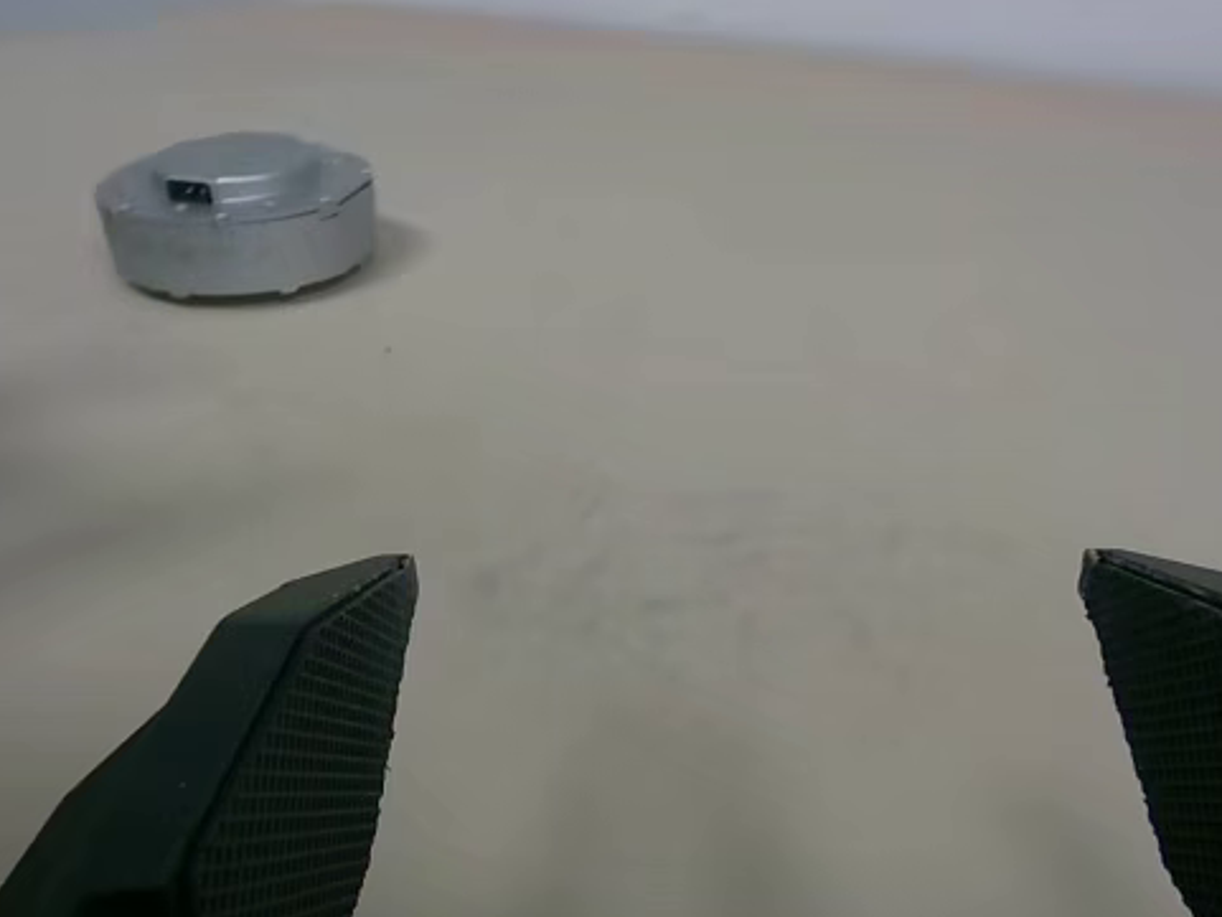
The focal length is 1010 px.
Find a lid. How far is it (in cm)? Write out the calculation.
Position in the image: (237, 176)
Edges: (103, 222), (375, 208)
Size in pixels = √((375 − 103)² + (222 − 208)²) = 272 px
Real size ≈ 8.7 cm
Depth = focal length × real size ÷ size in pixels = 1010 × 8.7 ÷ 272 = 32.3 cm
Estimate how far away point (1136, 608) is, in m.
0.09
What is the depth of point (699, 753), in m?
0.18
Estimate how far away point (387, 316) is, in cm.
32.1
